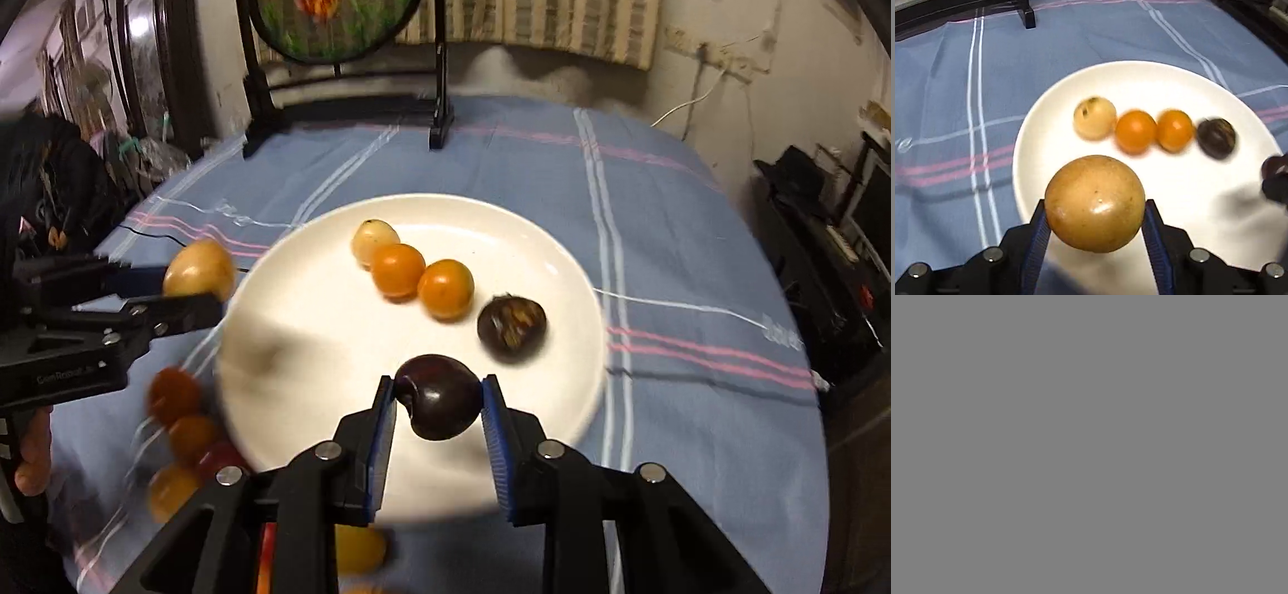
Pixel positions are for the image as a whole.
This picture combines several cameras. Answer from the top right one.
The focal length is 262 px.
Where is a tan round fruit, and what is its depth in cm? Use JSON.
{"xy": [1094, 203], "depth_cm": 10.4}
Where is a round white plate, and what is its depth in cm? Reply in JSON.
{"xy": [1053, 132], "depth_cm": 23.3}
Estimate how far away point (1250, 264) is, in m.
0.164
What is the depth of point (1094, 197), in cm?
10.5
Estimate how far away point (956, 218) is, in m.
0.190
